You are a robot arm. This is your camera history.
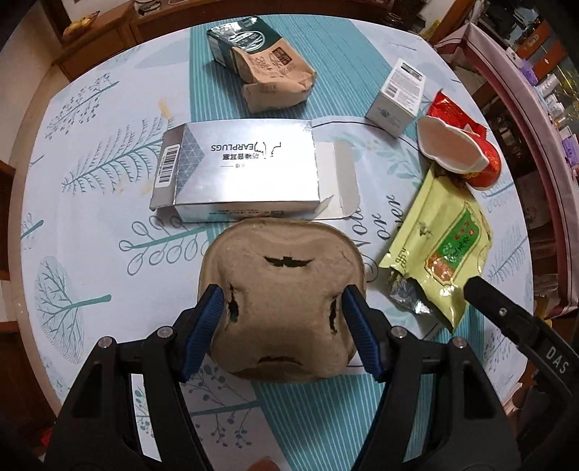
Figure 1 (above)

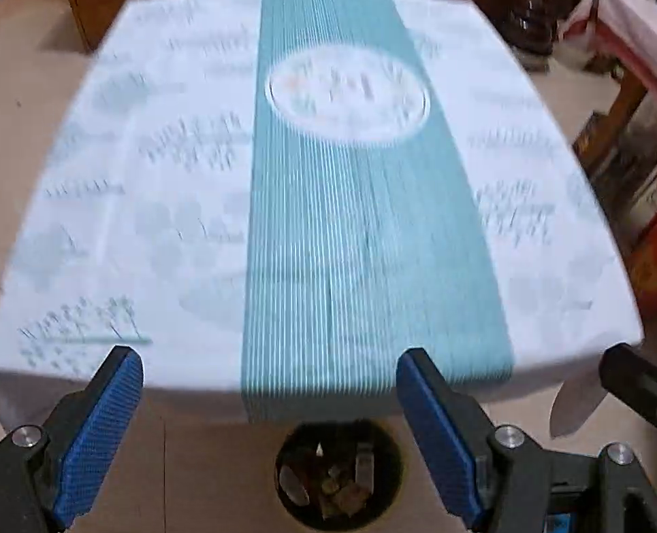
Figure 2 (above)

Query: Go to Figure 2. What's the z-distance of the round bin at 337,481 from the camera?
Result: 72.8 centimetres
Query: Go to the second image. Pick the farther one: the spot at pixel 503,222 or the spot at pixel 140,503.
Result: the spot at pixel 140,503
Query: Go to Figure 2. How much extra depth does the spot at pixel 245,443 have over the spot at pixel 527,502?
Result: 81.7 centimetres
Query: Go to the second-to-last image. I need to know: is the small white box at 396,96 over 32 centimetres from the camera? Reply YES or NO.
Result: NO
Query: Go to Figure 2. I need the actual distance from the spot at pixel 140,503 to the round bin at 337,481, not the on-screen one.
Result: 46.0 centimetres
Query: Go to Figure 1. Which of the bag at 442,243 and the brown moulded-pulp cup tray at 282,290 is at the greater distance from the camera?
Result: the bag
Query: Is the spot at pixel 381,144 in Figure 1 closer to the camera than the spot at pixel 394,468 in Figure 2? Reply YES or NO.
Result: YES
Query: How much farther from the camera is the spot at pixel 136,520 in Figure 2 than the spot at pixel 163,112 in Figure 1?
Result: 59.3 centimetres
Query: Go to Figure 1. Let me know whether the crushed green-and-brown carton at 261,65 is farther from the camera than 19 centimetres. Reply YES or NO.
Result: NO
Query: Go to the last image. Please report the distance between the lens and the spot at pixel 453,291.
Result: 36.1 centimetres
